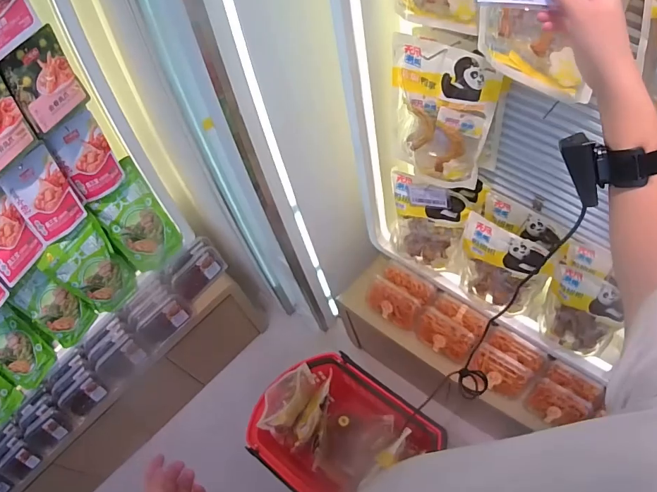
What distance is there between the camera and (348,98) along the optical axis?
0.88 metres

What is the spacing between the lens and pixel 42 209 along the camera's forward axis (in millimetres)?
1010

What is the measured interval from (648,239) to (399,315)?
903 millimetres

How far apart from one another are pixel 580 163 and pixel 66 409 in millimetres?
1577

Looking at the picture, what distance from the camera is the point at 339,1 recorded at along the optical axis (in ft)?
2.25

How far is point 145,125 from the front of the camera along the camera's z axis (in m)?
1.28

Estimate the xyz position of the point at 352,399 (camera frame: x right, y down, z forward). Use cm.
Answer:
(7.3, 53.5, 144.9)

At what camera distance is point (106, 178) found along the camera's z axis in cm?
114.2

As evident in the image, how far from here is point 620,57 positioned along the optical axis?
279 mm

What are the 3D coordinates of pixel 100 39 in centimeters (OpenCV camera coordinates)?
(-63.3, -52.1, 95.4)

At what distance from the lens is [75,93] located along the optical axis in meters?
0.93

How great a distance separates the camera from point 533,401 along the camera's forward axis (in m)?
0.98

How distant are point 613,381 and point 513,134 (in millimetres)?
623

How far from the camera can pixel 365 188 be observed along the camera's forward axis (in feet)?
3.68

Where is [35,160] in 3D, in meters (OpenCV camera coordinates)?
(-0.774, -0.188, 0.932)
